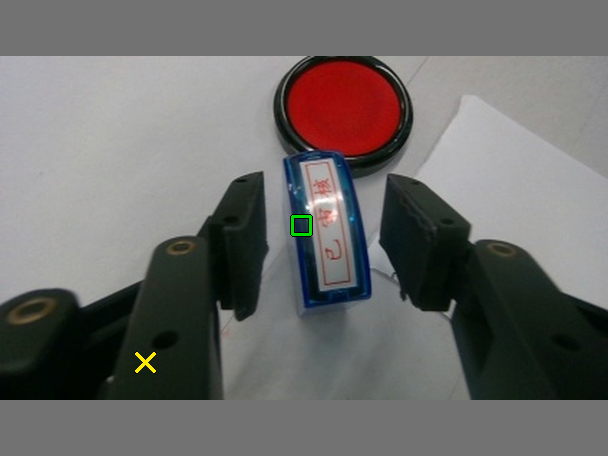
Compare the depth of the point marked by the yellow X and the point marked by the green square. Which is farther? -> the point marked by the green square
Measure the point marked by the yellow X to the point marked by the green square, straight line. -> 0.059 meters
